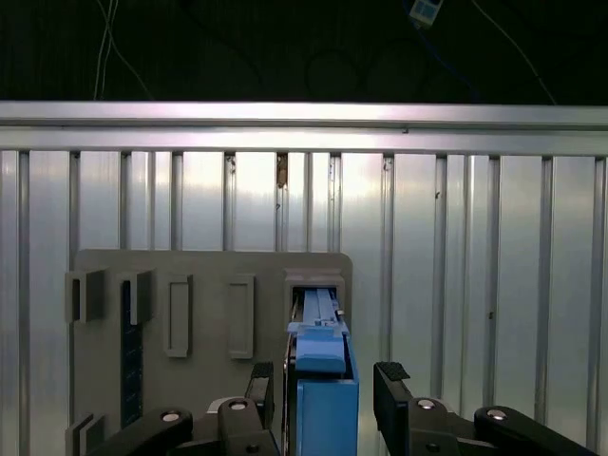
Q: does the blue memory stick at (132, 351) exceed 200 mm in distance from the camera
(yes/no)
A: yes
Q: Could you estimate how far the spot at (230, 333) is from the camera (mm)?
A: Looks like 271 mm.
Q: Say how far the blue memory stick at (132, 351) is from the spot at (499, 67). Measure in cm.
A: 124.1 cm or so.
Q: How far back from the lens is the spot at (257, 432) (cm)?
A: Looks like 10.8 cm.
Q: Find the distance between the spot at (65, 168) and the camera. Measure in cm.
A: Somewhere near 28.8 cm.
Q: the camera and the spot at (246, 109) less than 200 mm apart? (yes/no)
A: no
